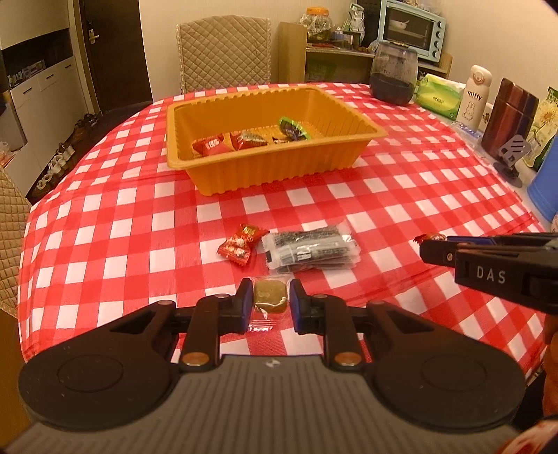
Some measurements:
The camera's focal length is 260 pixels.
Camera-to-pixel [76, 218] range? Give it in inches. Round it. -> 11
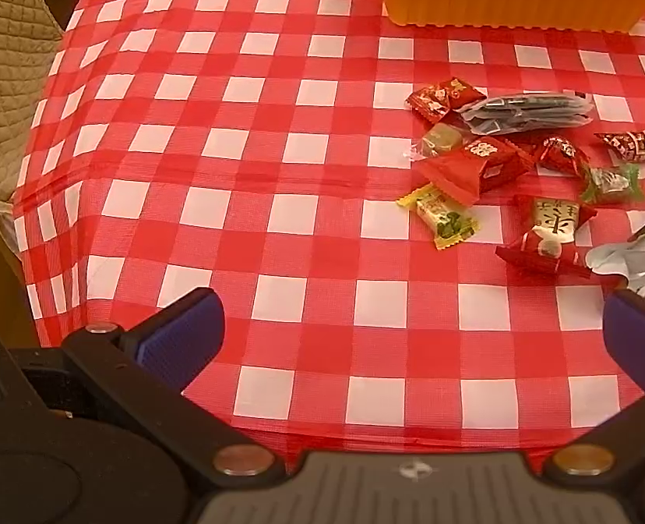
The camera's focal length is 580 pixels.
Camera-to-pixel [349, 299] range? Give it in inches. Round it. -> 12
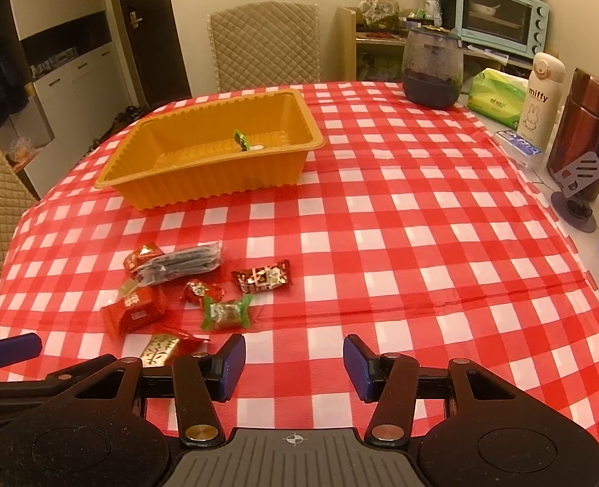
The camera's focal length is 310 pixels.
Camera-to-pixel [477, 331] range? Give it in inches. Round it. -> 9
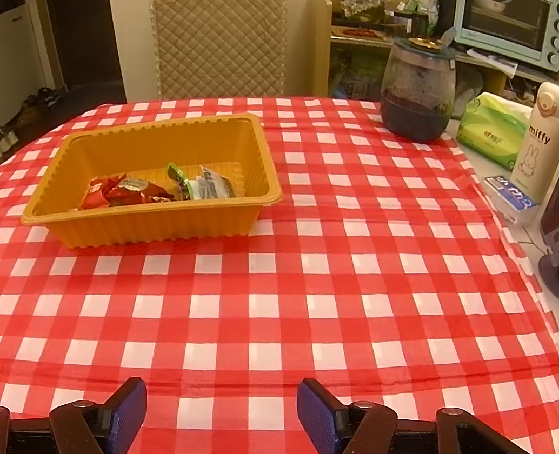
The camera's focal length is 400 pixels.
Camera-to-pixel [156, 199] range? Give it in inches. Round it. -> 18
